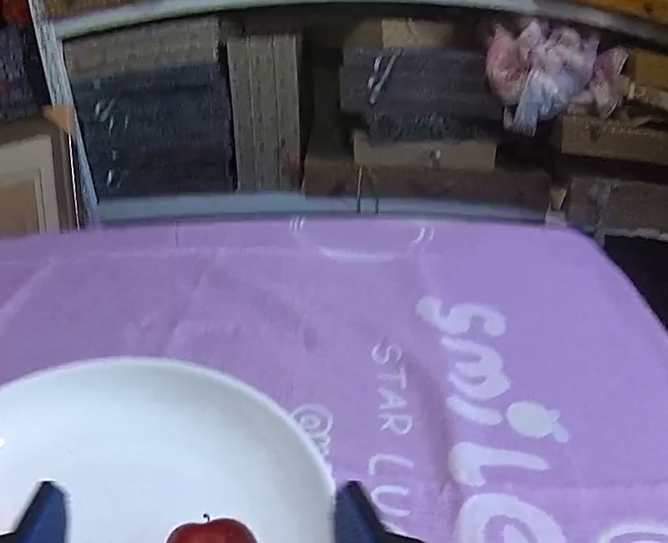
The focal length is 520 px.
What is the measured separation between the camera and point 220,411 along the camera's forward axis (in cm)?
26.9

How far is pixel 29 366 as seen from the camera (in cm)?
34.2

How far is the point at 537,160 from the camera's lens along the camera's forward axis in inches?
47.97

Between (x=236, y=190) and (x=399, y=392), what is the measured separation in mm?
1048

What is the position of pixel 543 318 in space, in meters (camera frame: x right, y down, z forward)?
(0.178, 0.032, 0.408)

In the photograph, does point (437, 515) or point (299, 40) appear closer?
point (437, 515)

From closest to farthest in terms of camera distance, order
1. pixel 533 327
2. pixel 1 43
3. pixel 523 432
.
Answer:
pixel 523 432
pixel 533 327
pixel 1 43

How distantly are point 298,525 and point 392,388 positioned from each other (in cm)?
13.7

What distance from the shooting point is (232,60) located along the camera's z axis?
114.4 centimetres

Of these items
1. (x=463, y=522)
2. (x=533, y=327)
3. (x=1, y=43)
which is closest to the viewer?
(x=463, y=522)

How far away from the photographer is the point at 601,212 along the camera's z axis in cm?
113.8

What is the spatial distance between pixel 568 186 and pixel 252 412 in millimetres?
1112

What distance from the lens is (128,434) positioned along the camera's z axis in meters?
0.270

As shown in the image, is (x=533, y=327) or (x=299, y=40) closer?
(x=533, y=327)

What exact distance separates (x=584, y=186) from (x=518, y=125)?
227 millimetres

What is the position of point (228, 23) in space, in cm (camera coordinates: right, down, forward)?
(-22.1, -62.6, 116.3)

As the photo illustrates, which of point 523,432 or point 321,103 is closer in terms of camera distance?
point 523,432

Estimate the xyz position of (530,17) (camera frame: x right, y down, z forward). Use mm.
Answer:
(508, -619, 1074)

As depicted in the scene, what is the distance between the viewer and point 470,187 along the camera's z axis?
1216 millimetres

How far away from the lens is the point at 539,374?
0.347m

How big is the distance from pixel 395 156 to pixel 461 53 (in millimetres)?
308

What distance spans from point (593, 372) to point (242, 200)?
105.6 centimetres

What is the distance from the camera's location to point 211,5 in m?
1.047
